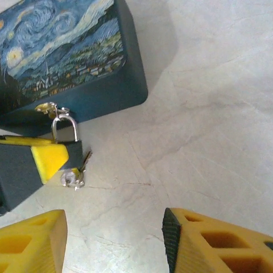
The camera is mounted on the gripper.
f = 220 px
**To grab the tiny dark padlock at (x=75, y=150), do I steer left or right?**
Left.

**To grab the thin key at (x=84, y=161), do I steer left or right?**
Left.

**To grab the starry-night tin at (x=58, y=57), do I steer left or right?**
Left.

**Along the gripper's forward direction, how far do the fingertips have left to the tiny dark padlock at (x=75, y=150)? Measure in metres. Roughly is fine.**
0.13 metres.

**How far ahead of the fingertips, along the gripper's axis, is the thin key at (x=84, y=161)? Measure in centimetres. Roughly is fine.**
14 centimetres.

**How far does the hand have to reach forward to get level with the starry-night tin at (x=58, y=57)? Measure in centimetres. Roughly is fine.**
14 centimetres.

